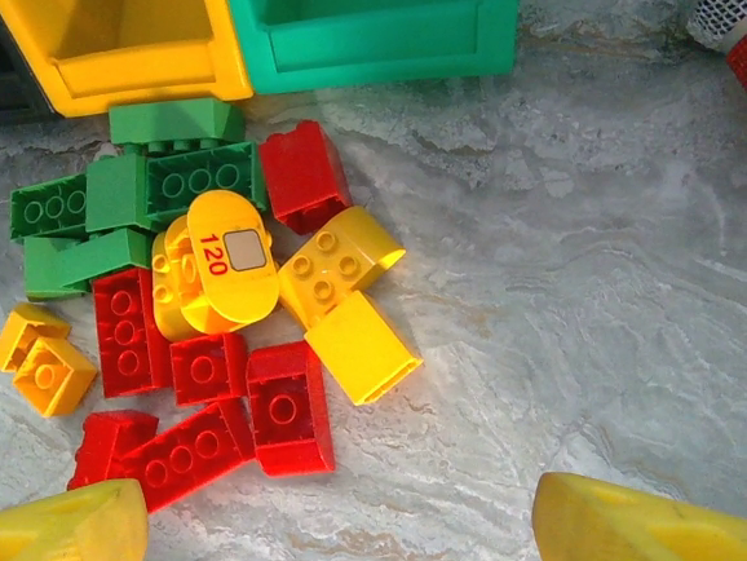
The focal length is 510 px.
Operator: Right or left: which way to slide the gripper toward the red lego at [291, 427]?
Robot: Looks like left.
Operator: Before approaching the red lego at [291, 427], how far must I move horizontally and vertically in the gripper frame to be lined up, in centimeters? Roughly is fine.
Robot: It's 2 centimeters left and 7 centimeters down in the gripper's frame.
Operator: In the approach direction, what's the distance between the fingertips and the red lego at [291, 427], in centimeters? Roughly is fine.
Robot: Around 12 centimeters forward.
